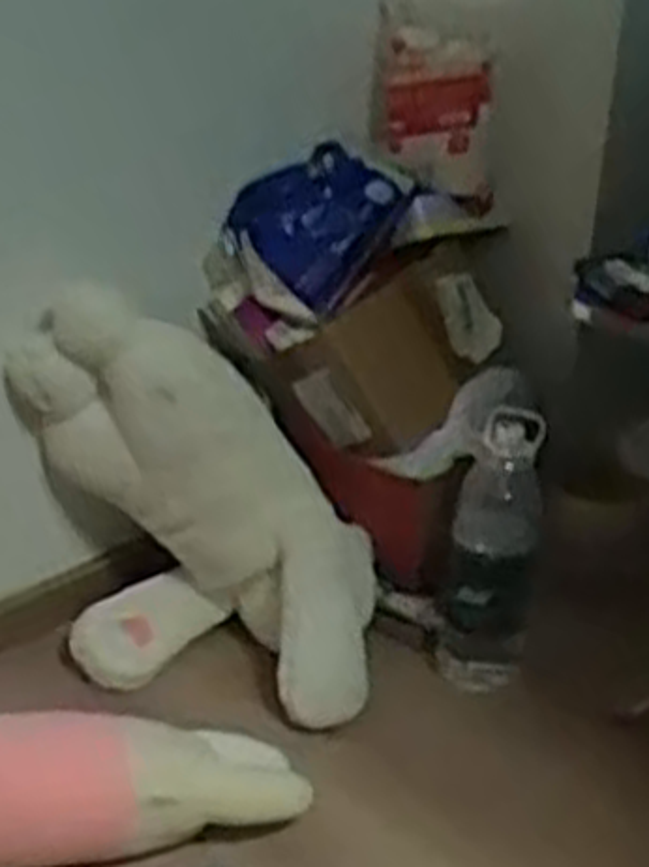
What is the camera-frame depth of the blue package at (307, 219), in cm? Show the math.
Opposite edges: (407, 177), (303, 307)
Actual size across the view ≈ 20.9 cm
Size in the image = √((407 − 303)² + (307 − 177)²) = 166 px
Focal length ≈ 1440 px
Depth = focal length × actual size ÷ size in the image = 1440 × 20.9 ÷ 166 = 181.3 cm
